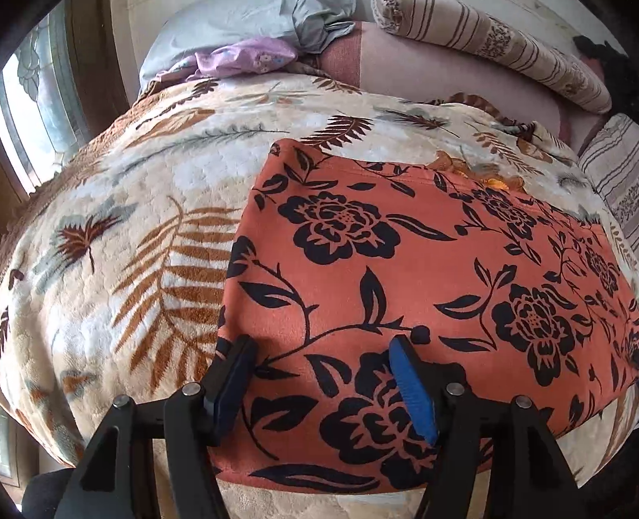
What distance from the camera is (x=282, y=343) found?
0.359ft

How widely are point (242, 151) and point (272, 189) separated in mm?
132

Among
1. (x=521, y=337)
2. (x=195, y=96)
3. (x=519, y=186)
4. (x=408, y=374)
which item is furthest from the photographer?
(x=195, y=96)

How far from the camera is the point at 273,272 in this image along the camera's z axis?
0.134 meters

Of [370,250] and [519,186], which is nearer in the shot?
[370,250]

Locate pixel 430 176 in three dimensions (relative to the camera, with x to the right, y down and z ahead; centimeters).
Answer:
(10.7, -8.2, 22.1)

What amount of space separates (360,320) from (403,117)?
398 mm

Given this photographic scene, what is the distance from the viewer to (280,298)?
12.5 cm

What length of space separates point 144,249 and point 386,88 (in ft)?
1.939

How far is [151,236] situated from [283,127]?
0.230m

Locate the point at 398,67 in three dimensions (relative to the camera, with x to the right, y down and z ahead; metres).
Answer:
(0.183, -0.457, 0.451)

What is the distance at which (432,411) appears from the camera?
63 millimetres

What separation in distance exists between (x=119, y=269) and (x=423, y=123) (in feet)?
1.546

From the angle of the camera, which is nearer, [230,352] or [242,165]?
[230,352]

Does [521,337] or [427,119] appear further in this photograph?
[427,119]

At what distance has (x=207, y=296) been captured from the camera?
0.145 meters

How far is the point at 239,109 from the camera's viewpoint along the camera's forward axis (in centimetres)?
35.8

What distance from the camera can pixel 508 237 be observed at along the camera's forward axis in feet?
0.553

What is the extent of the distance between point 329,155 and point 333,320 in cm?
16.4

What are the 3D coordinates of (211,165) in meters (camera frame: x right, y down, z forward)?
(-0.118, -0.105, 0.249)

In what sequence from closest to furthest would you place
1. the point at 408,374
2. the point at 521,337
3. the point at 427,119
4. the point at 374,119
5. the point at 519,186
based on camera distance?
the point at 408,374 → the point at 521,337 → the point at 519,186 → the point at 374,119 → the point at 427,119

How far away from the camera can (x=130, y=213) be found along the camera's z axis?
0.649ft

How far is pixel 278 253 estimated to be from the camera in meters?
0.142
